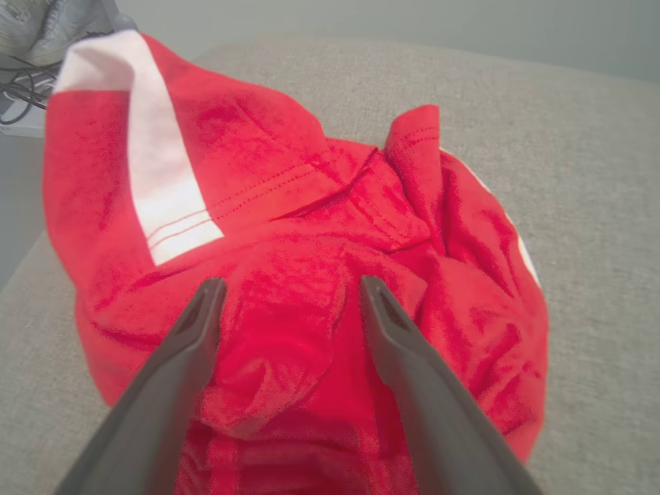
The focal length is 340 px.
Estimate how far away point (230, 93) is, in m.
0.139
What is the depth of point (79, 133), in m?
0.123
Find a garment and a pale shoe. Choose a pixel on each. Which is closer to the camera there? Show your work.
Garment: at (271, 172), depth ≈ 14.7 cm
Pale shoe: at (30, 27), depth ≈ 79.0 cm
Depths: 14.7 < 79.0
Closer: garment
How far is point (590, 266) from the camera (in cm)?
14.7
